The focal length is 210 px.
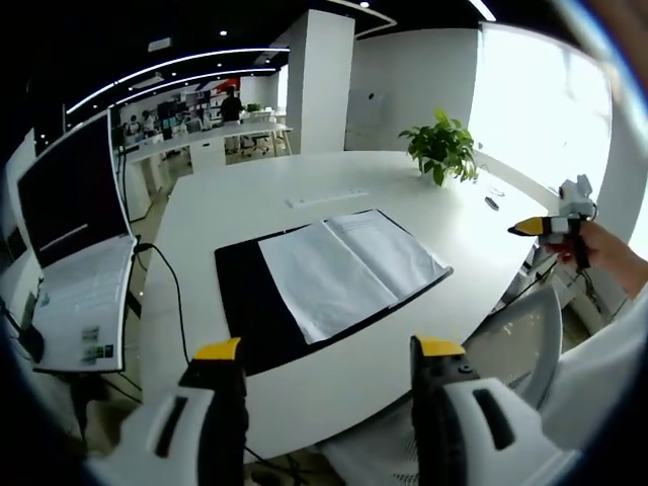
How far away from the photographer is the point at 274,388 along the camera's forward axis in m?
0.246

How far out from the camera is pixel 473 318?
1.124ft

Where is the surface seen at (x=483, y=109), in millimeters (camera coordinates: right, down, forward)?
(1795, -1533, 1585)

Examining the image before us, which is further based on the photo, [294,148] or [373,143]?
[373,143]

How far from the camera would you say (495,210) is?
0.799 m

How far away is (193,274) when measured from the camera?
404 mm

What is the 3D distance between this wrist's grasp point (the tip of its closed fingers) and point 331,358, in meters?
0.211

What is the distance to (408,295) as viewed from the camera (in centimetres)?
38.3

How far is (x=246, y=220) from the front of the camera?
0.583m

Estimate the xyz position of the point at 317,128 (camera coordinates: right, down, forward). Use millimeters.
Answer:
(-141, -1651, 2745)

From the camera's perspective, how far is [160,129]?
3.557 meters

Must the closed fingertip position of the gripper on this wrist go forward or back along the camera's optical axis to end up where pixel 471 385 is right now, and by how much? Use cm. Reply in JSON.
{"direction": "back", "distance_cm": 6.6}

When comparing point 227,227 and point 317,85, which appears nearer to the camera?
point 227,227

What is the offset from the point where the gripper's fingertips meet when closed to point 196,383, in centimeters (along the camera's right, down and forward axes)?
(-5.5, -0.3, -5.7)

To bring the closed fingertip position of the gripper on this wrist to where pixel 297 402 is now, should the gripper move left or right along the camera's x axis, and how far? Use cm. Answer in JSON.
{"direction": "left", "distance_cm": 4.5}

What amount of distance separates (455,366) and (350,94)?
417.2cm

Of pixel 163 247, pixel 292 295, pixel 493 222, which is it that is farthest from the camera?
pixel 493 222

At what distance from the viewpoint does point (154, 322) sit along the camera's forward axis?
0.959 ft

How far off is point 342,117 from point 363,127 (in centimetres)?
63.0

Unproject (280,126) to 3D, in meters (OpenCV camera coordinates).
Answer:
(-0.608, -1.541, 2.459)

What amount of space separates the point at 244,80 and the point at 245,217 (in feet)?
23.480

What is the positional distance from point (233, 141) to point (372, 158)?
396.4 centimetres

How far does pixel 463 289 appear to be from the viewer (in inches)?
16.01

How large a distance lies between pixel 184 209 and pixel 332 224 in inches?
20.96

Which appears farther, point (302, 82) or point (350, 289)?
point (302, 82)

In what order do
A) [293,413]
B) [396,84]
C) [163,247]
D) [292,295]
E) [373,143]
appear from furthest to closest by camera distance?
[373,143], [396,84], [163,247], [292,295], [293,413]

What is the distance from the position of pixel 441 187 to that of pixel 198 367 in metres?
1.102
